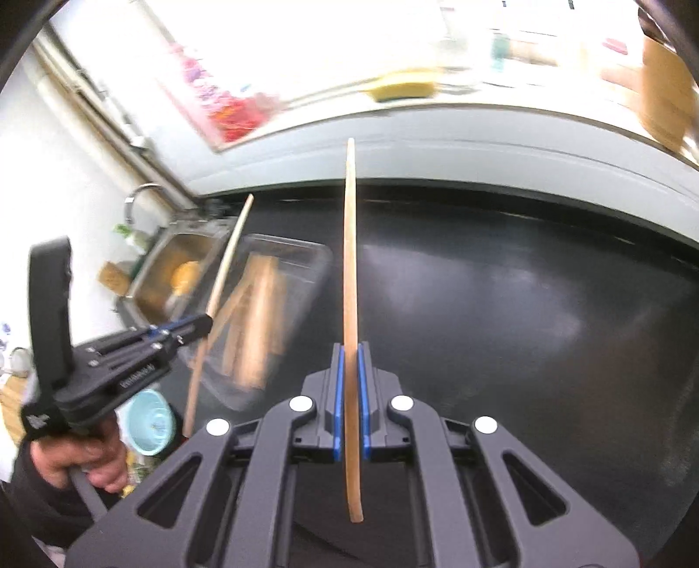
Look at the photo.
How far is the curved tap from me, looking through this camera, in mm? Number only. 562
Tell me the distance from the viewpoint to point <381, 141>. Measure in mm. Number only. 369
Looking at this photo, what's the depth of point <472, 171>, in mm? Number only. 341
